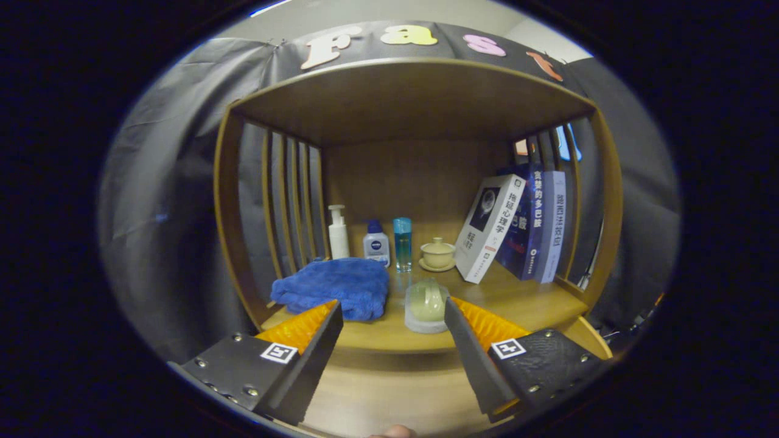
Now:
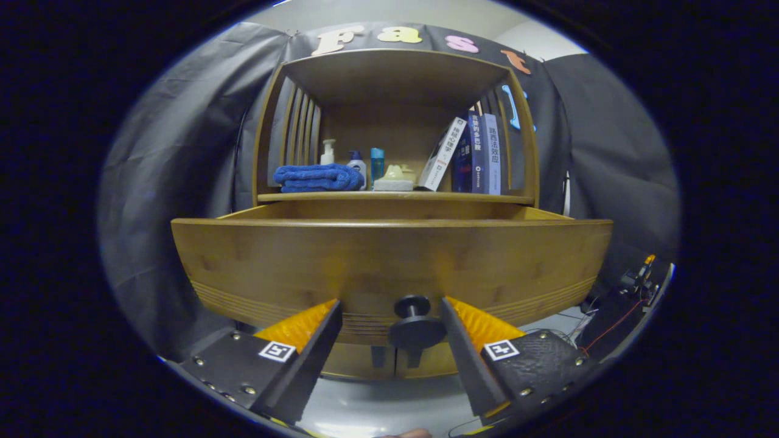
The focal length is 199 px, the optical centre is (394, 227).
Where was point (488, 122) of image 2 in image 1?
[556, 186]
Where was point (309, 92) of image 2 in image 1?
[294, 135]
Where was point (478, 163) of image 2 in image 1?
[535, 245]
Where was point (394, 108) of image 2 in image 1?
[417, 146]
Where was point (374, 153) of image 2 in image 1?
[398, 226]
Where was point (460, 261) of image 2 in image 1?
out of view
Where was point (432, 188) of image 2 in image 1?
[475, 282]
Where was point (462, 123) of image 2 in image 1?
[520, 184]
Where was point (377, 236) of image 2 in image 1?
out of view
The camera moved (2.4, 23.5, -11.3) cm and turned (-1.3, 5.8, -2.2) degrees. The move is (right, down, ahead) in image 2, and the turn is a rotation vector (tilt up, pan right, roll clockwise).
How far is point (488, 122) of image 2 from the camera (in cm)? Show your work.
Same point in image 1: (556, 186)
Lens distortion: too large to triangulate
Estimated depth: about 41.3 cm
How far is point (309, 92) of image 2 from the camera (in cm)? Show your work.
Same point in image 1: (294, 135)
Lens distortion: too large to triangulate
Estimated depth: about 43.5 cm
